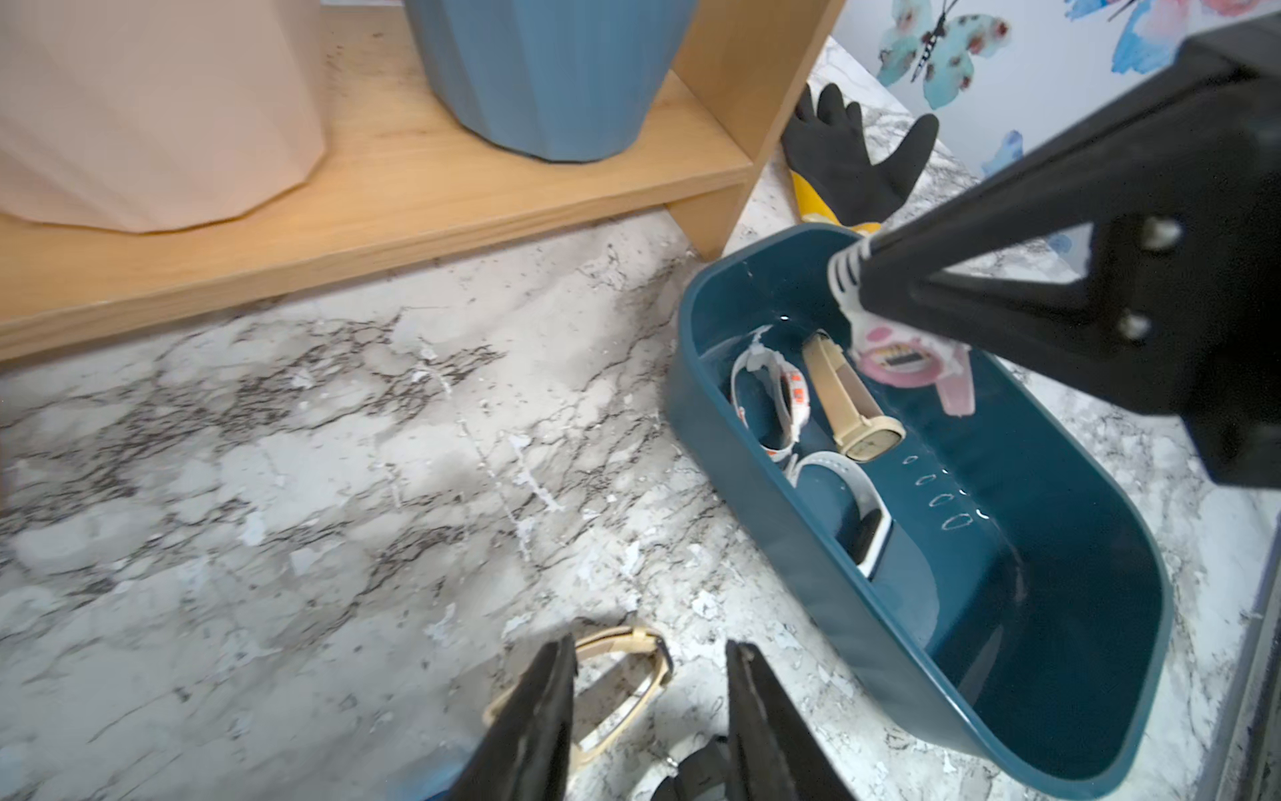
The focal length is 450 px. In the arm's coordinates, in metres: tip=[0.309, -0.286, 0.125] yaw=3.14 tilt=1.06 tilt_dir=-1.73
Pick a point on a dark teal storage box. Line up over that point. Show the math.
Dark teal storage box: at (1003, 632)
Where the gripper would land: (575, 686)
Gap right in the image: about 0.230 m
Gap up in the image: about 0.024 m
Image right, in the arm's axes = (cos(yaw), sin(yaw)) = (cos(3.14), sin(3.14)) = (-1.000, 0.002)
Image up, in the arm's axes = (-sin(yaw), cos(yaw)) = (-0.002, -1.000)
Move = gap right * image right + gap up * image up = 0.230 * (-1.000, 0.002) + 0.024 * (-0.002, -1.000) = (-0.230, -0.024) m
Goal = tip + move = (0.309, -0.286) + (-0.230, -0.024) = (0.079, -0.310) m
Length of the move = sqrt((-0.230)^2 + (-0.024)^2) = 0.231 m
Lined up before the move (within 0.02 m)? 0.231 >= 0.02, so no
